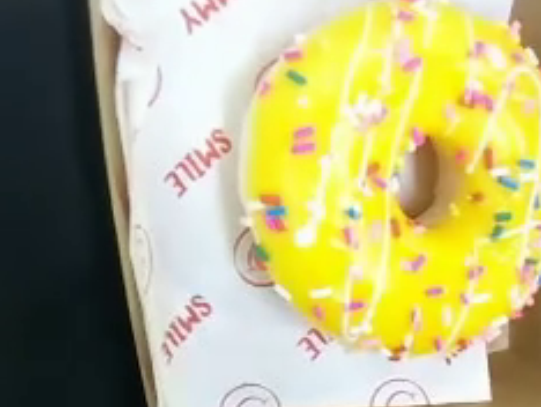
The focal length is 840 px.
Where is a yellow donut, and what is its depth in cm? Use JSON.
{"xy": [408, 70], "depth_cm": 19.6}
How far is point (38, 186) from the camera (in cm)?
21.1
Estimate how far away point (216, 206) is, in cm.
22.0
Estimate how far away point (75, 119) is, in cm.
21.0
